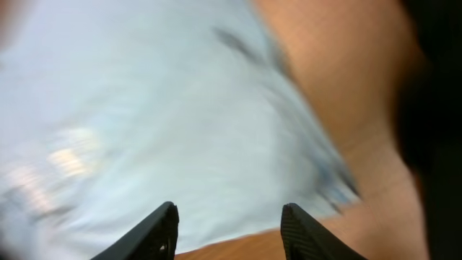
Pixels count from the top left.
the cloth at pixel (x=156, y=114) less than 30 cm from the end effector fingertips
Yes
